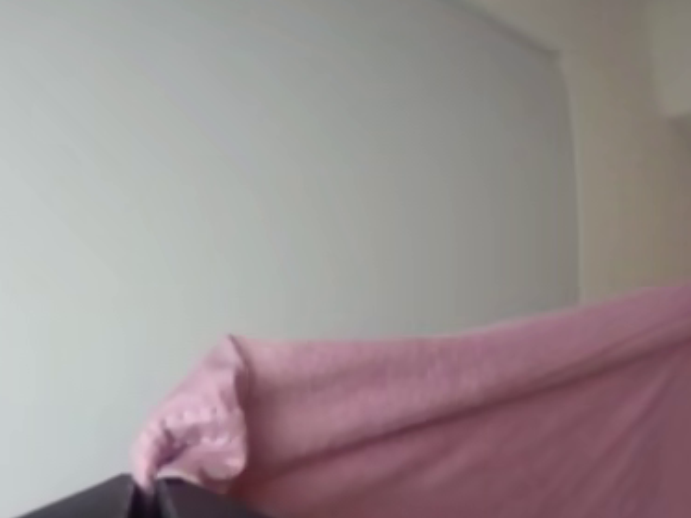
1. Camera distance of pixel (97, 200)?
709 mm.
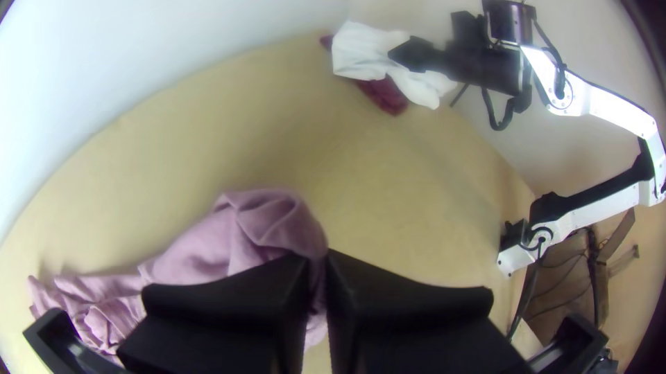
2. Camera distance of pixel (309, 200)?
307 mm.
